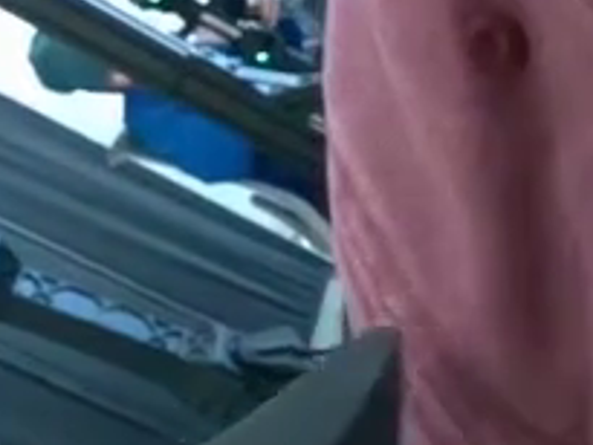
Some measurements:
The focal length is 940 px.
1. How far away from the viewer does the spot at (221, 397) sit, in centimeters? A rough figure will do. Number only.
90
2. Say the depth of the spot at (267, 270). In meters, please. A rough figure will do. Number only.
3.52
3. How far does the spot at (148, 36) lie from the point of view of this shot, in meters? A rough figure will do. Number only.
0.71
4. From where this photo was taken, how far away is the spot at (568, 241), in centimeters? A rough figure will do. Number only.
8
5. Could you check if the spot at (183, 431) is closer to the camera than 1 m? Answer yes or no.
no
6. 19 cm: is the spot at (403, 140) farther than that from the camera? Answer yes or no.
no
